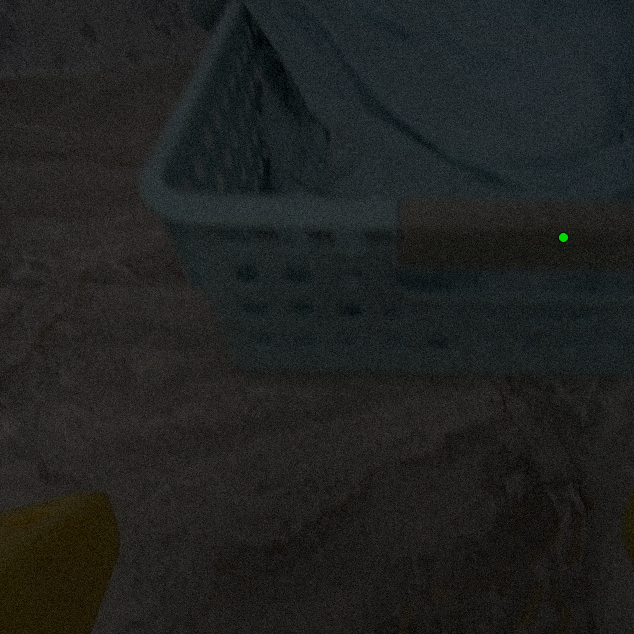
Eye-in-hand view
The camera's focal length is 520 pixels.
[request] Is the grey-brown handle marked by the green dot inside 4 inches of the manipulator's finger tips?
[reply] Yes
